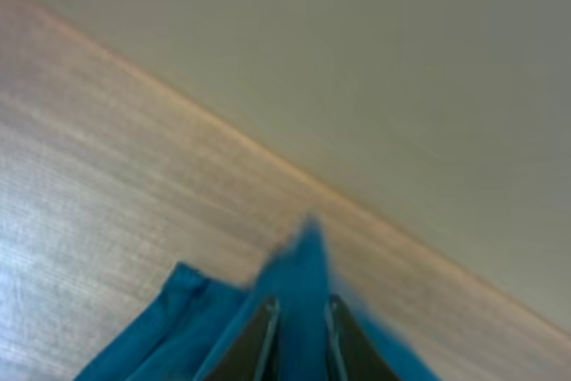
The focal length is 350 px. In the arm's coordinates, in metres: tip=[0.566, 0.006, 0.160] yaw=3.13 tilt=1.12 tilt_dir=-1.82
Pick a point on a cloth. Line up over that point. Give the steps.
Cloth: at (173, 343)
Spot straight below the gripper: (187, 377)
Error right in the image ≈ -0.013 m
Error up in the image ≈ 0.019 m
Image right, in the arm's axes = (cos(yaw), sin(yaw)) = (cos(3.13), sin(3.13)) = (-1.000, 0.012)
Image up, in the arm's axes = (-sin(yaw), cos(yaw)) = (-0.012, -1.000)
Move = error right × image right + error up × image up = -0.013 × (-1.000, 0.012) + 0.019 × (-0.012, -1.000) = (0.013, -0.019) m
Target = tip + move = (0.566, 0.006) + (0.013, -0.019) = (0.579, -0.013) m
Length of the move = √(0.013² + (-0.019)²) = 0.023 m
Lined up before moving (within 0.02 m)? 0.023 ≥ 0.02, so no
